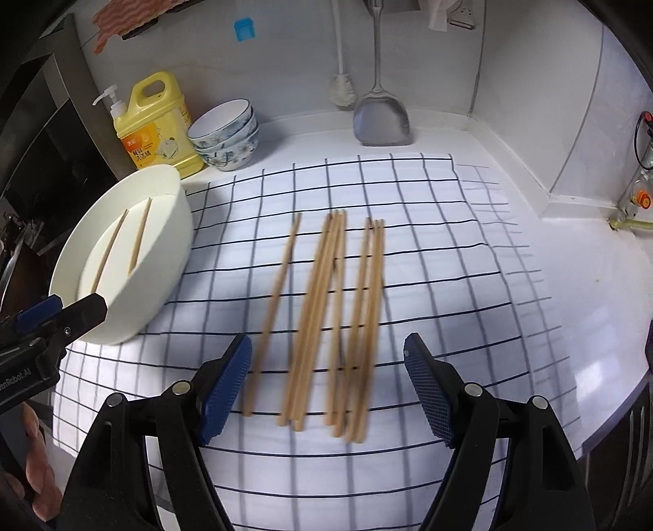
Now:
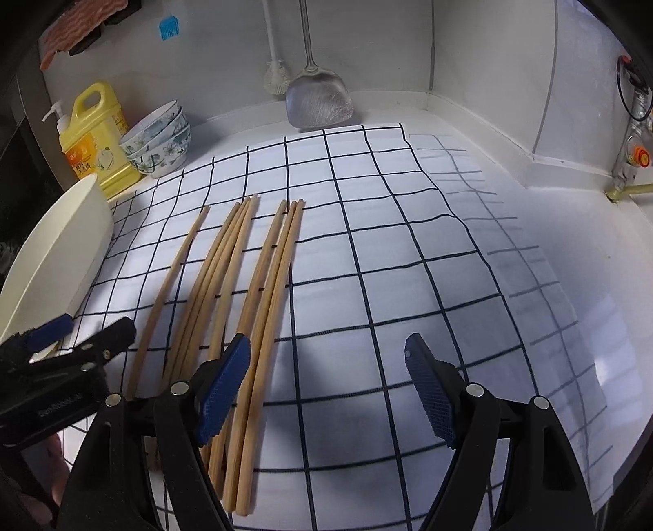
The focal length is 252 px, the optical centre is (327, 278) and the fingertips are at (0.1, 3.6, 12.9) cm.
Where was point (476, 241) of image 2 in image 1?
[499, 264]
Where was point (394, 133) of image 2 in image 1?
[446, 164]
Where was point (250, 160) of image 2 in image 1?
[329, 173]
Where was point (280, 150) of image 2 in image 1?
[355, 168]
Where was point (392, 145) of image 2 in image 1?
[444, 175]
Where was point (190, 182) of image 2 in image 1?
[272, 185]
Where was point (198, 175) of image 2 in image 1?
[279, 180]
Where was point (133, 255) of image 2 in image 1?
[229, 249]
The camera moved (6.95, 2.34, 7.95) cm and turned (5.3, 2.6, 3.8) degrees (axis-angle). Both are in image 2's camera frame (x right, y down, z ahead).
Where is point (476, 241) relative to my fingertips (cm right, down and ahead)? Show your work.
Same point in image 1: (499, 264)
Lens distortion: significant, but it mostly cancels in the depth
Corrected for the turn = (499, 264) rotated by (-5.3, -2.6, -3.8) degrees = (482, 277)
Shift in y = 277 - 241 = 36 px
Pixels from centre = 277 - 278 = -1 px
Depth = (focal length * move down - pixels from centre * move ahead) / shift = (252 * 2.34 - (-1) * 7.95) / 36 = (589.68 - (-7.95)) / 36 = 597.63 / 36 = 16.6 cm
Right of the camera: about 11.3 cm
Down from the camera: about -2.9 cm
Offset = (right, down, depth) - fingertips = (11.3, -2.9, 16.6) - (0.1, 3.6, 12.9) = (11.2, -6.5, 3.7) cm
Is that point where the fingertips would close? no
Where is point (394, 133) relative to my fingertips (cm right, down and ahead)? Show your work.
Same point in image 1: (446, 164)
Lens distortion: significant, but it mostly cancels in the depth
Corrected for the turn = (446, 164) rotated by (-5.3, -2.6, -3.8) degrees = (422, 186)
Shift in y = 186 - 133 = 53 px
Pixels from centre = 186 - 278 = -92 px
Depth = (focal length * move down - pixels from centre * move ahead) / shift = (252 * 2.34 - (-92) * 7.95) / 53 = (589.68 - (-731.4)) / 53 = 1321.08 / 53 = 24.9 cm
Right of the camera: about 7.8 cm
Down from the camera: about -16.9 cm
Offset = (right, down, depth) - fingertips = (7.8, -16.9, 24.9) - (0.1, 3.6, 12.9) = (7.7, -20.5, 12.0) cm
Is that point where the fingertips would close? no
